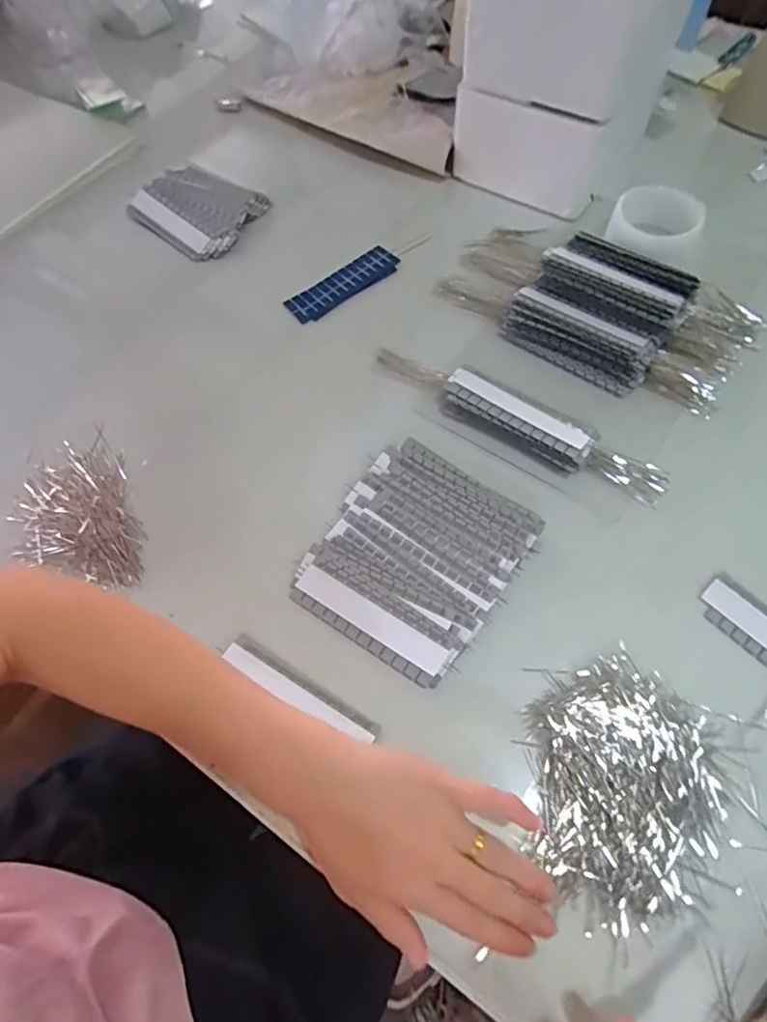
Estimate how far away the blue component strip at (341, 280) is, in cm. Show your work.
Edge pixels: (293, 316), (393, 255)
True size ≈ 12.6 cm
Size in pixels = √((393 - 293)² + (316 - 255)²) = 117 px
Focal length ≈ 550 px
Depth = focal length · true size / size in pixels = 550 · 12.6 / 117 = 59.2 cm
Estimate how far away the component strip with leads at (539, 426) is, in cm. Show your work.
Edge pixels: (379, 351), (660, 496)
True size ≈ 28.0 cm
Size in pixels = √((660 - 379)² + (496 - 351)²) = 316 px
Depth = focal length · true size / size in pixels = 550 · 28.0 / 316 = 48.7 cm
